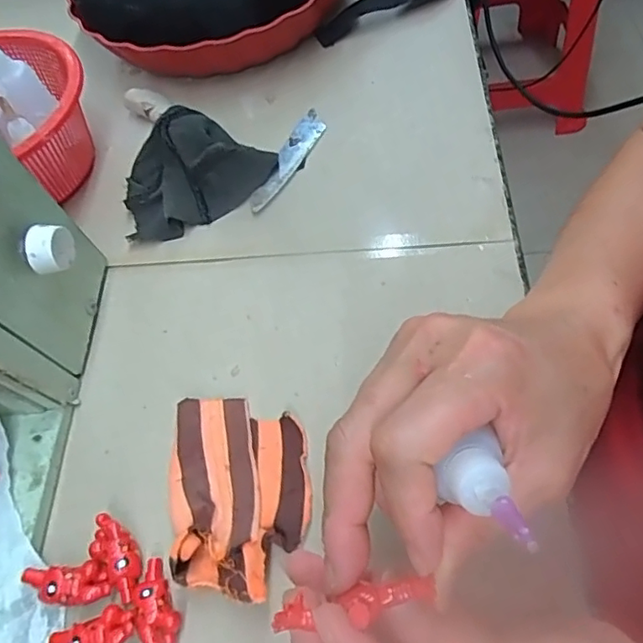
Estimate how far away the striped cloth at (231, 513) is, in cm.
29.1
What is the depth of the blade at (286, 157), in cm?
42.3
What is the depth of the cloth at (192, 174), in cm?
40.2
